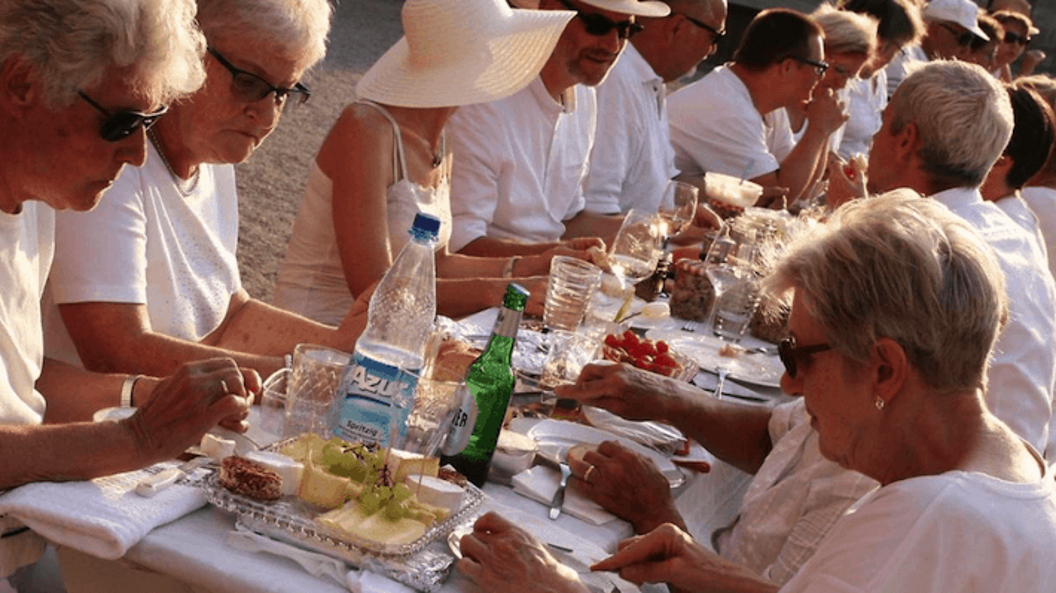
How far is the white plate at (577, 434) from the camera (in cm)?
266.2
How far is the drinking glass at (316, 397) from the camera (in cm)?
220.1
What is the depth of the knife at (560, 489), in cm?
232.8
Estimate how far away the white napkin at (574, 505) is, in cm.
234.6
